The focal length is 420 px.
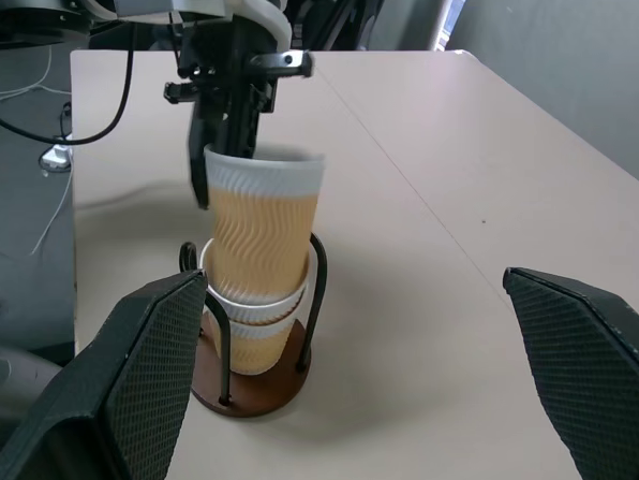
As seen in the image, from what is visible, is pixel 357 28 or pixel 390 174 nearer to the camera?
pixel 390 174

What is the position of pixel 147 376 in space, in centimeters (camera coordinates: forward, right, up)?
(6.7, -2.8, -2.2)

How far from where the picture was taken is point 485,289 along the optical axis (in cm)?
44.9

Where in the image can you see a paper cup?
[255, 329]

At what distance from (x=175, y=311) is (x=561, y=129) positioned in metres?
0.874

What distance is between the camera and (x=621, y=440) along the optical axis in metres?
0.066

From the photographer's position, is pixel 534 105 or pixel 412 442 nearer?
pixel 412 442

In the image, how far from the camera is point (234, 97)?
24.5 centimetres

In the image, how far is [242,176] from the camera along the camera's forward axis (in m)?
0.216

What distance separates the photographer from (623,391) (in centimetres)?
6.5

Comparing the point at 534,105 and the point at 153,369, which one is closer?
the point at 153,369

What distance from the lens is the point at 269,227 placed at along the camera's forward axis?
0.757 feet

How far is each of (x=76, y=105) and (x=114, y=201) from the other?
0.201 meters

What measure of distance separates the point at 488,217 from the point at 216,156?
41.6cm

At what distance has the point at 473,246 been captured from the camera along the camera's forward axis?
19.46 inches

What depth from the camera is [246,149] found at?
25.1 centimetres

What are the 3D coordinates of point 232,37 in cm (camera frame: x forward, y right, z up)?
(23.1, -4.8, 11.2)

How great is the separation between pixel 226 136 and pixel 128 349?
20.1cm
